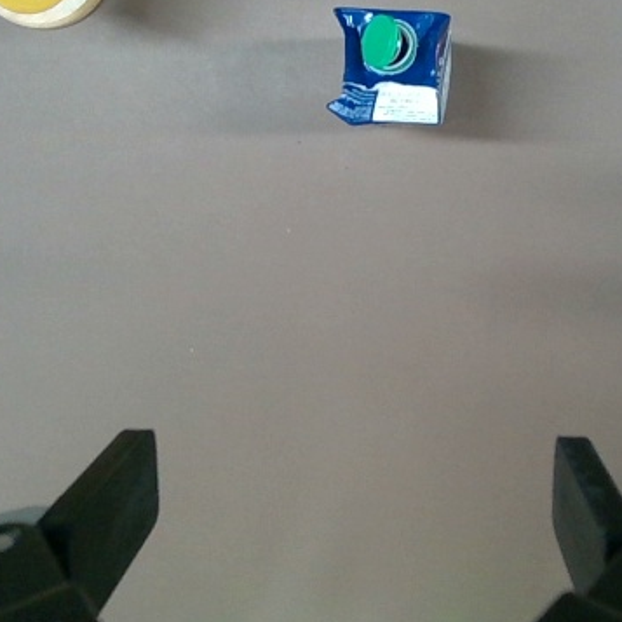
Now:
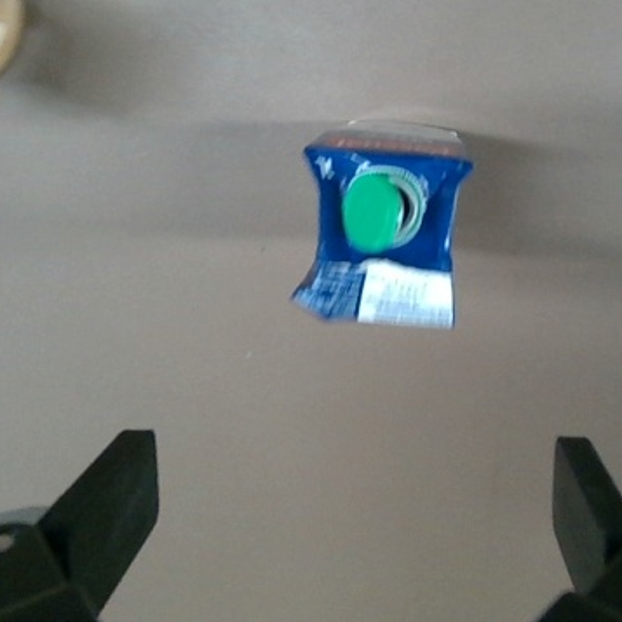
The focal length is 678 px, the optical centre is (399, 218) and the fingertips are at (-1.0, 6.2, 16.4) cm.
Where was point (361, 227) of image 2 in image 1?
[373, 55]
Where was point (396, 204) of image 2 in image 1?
[396, 35]
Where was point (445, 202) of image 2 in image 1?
[431, 43]
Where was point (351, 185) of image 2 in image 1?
[366, 27]
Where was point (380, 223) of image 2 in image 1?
[386, 51]
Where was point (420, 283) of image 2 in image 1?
[415, 94]
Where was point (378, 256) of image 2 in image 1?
[385, 79]
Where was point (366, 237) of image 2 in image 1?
[377, 62]
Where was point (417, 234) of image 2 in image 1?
[412, 64]
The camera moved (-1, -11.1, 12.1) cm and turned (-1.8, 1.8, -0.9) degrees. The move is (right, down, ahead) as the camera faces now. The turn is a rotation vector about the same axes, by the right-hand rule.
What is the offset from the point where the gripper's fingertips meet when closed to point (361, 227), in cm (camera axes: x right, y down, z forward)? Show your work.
Match in image 1: (373, 55)
Lens distortion: small
Without the rotation = (373, 55) rotated by (1.8, -1.8, 0.9) degrees = (354, 31)
Parallax in y = 31 − 227 = -196 px
Pixels from centre = 31 − 218 = -187 px
Depth = (focal length × move down − pixels from centre × move ahead) / parallax = (678 × (-11.1) − (-187) × 12.1) / (-196) = (-7525.8 − (-2262.7)) / (-196) = -5263.1 / (-196) = 26.9 cm
Right of the camera = (x − centre x) × depth / focal length = (361 − 399) × 26.9 / 678 = -1.5 cm
Down from the camera = (y − centre y) × depth / focal length = (227 − 218) × 26.9 / 678 = 0.4 cm
Offset = (right, down, depth) − fingertips = (-1.5, 0.4, 26.9) − (-1.0, 6.2, 16.4) = (-0.5, -5.8, 10.5) cm
Would the fingertips close on that exact spot? no
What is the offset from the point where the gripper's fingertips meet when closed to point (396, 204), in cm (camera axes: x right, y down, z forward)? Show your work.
Match in image 1: (396, 35)
Lens distortion: small
Without the rotation = (396, 35) rotated by (1.8, -1.8, 0.9) degrees = (378, 12)
Parallax in y = 12 − 204 = -192 px
Pixels from centre = 12 − 218 = -206 px
Depth = (focal length × move down − pixels from centre × move ahead) / parallax = (678 × (-11.1) − (-206) × 12.1) / (-192) = (-7525.8 − (-2492.6)) / (-192) = -5033.2 / (-192) = 26.2 cm
Right of the camera = (x − centre x) × depth / focal length = (396 − 399) × 26.2 / 678 = -0.1 cm
Down from the camera = (y − centre y) × depth / focal length = (204 − 218) × 26.2 / 678 = -0.5 cm
Offset = (right, down, depth) − fingertips = (-0.1, -0.5, 26.2) − (-1.0, 6.2, 16.4) = (0.9, -6.7, 9.8) cm
Would the fingertips close on that exact spot? no
